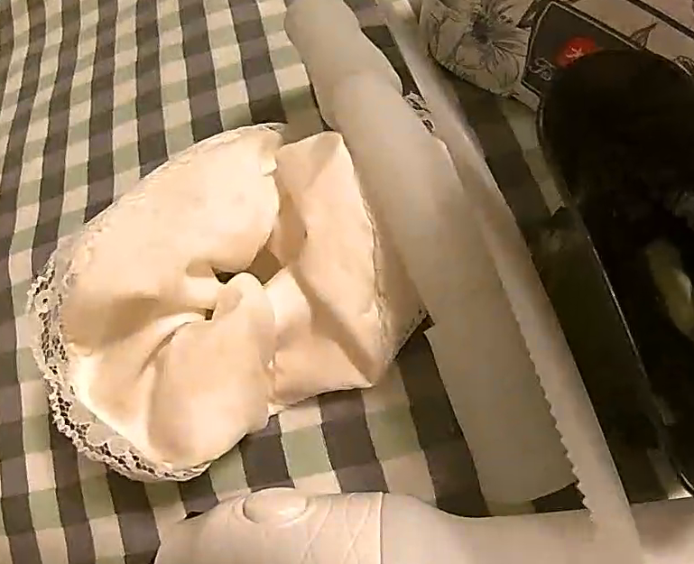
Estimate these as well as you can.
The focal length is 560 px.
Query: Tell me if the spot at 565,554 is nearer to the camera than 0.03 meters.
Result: nope
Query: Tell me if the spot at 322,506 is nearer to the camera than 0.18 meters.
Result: yep
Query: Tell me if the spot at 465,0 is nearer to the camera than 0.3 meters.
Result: yep
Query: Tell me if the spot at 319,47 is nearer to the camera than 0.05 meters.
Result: nope
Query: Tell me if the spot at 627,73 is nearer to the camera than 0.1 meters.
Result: yep
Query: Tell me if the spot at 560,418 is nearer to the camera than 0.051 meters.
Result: nope
